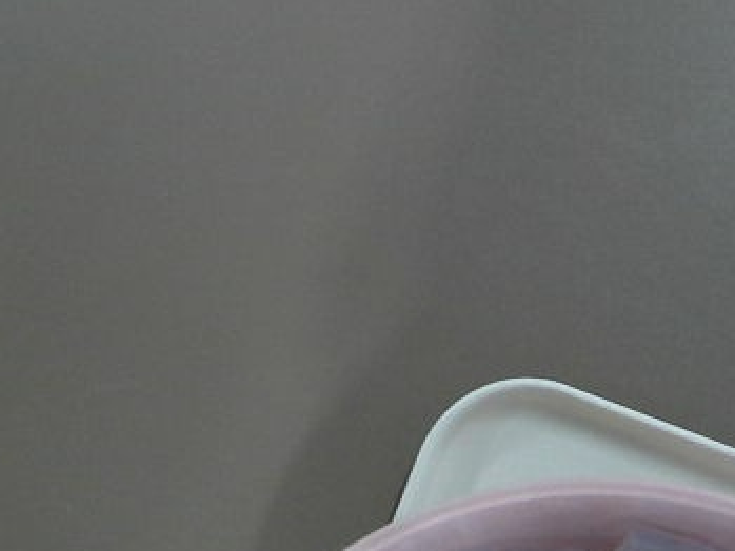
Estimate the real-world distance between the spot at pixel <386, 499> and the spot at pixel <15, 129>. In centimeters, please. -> roughly 19 cm
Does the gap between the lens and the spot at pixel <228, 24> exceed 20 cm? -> yep
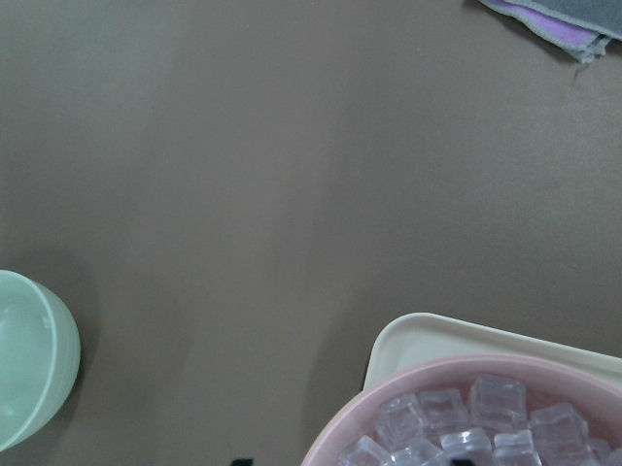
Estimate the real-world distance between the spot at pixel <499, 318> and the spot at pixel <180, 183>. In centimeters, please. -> roughly 27 cm
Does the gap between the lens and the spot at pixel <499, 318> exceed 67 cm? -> nope
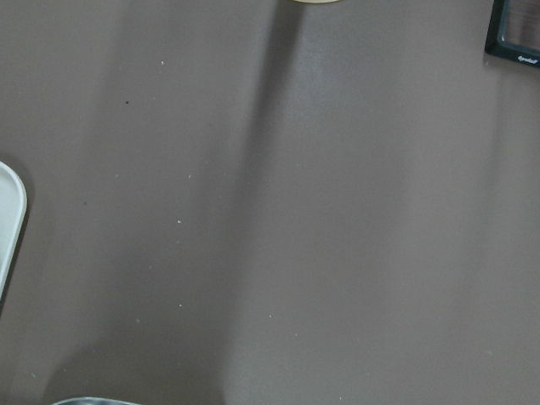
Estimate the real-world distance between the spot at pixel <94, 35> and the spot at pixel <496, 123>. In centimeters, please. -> roughly 34 cm
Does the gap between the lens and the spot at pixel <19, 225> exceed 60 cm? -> nope
